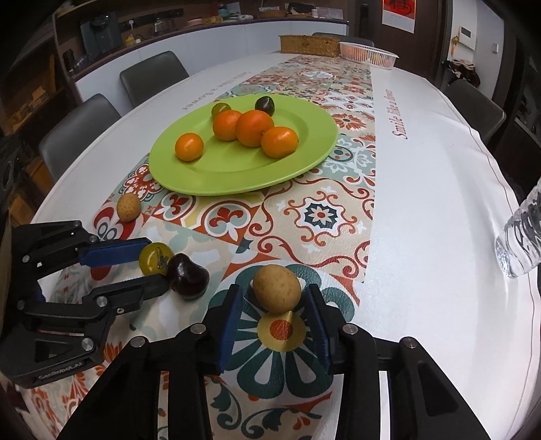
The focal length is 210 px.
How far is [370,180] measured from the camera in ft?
0.60

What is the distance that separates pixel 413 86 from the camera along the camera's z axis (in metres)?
0.43

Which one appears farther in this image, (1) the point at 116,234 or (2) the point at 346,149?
(2) the point at 346,149

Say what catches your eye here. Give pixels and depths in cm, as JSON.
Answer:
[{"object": "tan round fruit", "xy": [276, 288], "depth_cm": 10.6}]

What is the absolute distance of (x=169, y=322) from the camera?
12.0 cm

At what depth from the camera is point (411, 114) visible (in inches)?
11.12

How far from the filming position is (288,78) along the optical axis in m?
0.39

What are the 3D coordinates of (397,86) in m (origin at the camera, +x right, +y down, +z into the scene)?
(0.348, -0.412, 0.399)

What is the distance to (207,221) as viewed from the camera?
0.538 ft

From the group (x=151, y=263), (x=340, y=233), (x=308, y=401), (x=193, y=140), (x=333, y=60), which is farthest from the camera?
(x=333, y=60)

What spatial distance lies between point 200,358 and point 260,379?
0.06 metres

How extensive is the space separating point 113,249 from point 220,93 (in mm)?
381

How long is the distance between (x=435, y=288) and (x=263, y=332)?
5.15 inches

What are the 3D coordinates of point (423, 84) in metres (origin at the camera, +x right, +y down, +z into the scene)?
(0.588, -0.583, 0.494)

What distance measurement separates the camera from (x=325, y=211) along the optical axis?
0.536 feet

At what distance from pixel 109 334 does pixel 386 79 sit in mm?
788

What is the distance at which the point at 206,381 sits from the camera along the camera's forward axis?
0.10 m

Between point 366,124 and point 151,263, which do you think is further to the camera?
point 366,124
